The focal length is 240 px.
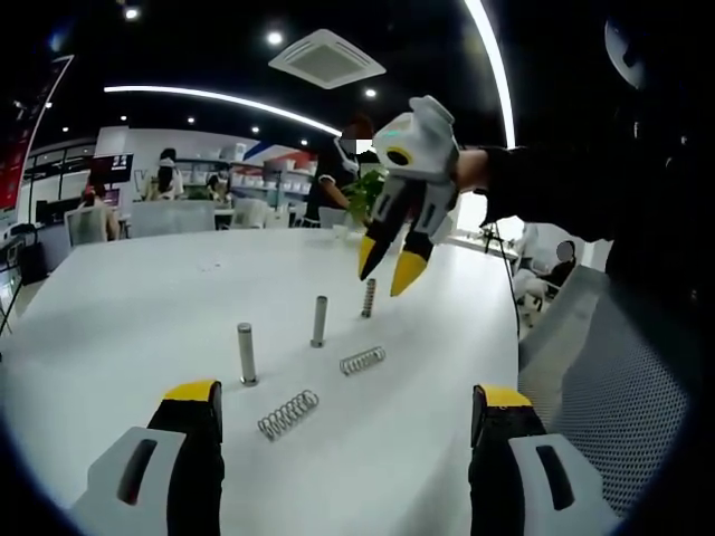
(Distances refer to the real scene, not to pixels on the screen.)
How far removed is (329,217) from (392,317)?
1220 millimetres

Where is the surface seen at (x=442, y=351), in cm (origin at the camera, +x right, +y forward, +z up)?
(11.3, 27.8, -9.4)

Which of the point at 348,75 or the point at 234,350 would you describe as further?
the point at 348,75

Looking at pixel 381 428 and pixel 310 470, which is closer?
pixel 310 470

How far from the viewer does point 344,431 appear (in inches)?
5.89

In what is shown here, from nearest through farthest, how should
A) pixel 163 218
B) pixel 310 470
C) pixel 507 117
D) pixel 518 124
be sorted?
pixel 310 470
pixel 163 218
pixel 507 117
pixel 518 124

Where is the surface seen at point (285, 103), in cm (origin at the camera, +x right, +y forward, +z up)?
(-119.6, 316.4, 301.6)

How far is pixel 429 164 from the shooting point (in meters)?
0.20

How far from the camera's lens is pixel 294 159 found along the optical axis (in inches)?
173.74

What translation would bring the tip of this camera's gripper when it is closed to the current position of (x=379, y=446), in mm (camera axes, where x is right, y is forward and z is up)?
(14, 23, -63)

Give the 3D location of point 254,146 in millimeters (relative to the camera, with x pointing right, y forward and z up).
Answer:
(-1974, 3855, 2571)

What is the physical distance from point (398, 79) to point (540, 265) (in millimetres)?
3345

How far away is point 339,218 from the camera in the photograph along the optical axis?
56.29 inches

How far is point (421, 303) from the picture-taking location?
0.44 metres

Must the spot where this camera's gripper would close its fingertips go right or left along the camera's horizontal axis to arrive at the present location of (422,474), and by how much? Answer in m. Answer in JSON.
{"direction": "right", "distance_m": 0.042}

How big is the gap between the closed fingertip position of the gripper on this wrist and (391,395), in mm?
97

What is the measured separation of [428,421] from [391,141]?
0.25m

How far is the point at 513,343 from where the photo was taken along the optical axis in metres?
0.31

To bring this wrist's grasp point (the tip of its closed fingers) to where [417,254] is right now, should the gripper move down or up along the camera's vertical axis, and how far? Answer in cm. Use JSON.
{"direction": "up", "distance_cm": 8.2}

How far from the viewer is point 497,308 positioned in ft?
1.51

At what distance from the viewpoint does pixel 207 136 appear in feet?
10.57

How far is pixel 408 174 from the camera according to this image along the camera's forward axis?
0.755ft

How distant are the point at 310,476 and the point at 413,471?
69 millimetres

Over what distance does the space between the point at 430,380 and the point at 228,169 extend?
4.78 metres

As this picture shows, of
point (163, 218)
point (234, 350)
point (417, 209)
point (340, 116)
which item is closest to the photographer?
point (234, 350)

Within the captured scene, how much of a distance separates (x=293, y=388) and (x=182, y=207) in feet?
3.92

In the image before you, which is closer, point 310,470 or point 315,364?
point 310,470
